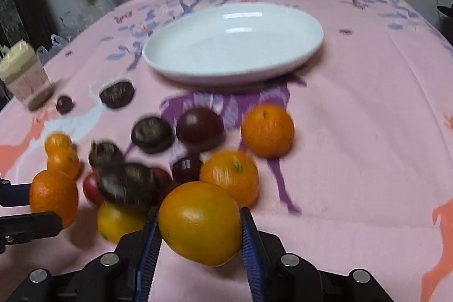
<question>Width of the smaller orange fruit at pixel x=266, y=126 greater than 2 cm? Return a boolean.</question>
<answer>True</answer>
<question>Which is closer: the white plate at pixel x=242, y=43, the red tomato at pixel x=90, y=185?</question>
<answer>The red tomato</answer>
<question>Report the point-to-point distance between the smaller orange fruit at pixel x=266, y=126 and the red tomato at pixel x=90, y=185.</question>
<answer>15.2 cm</answer>
